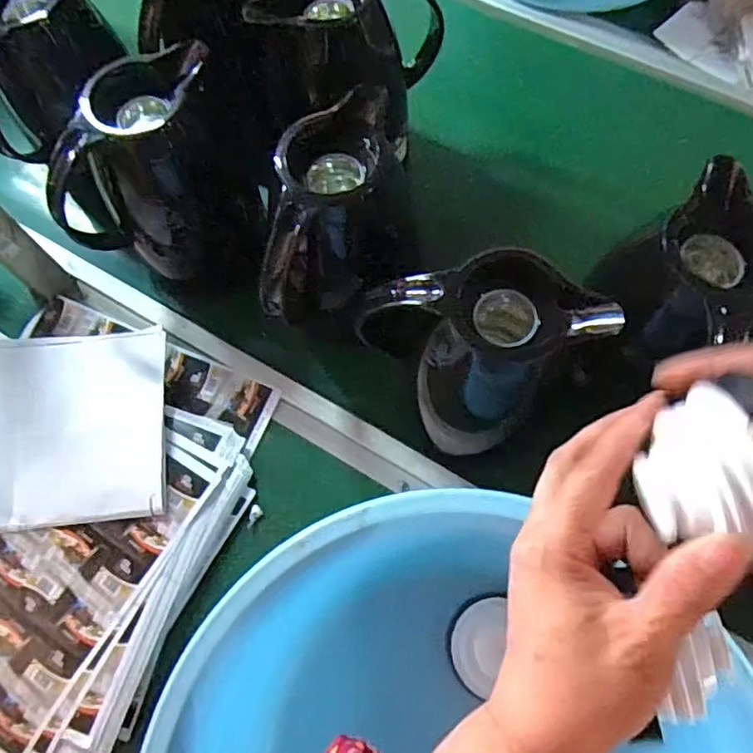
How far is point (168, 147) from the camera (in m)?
0.453
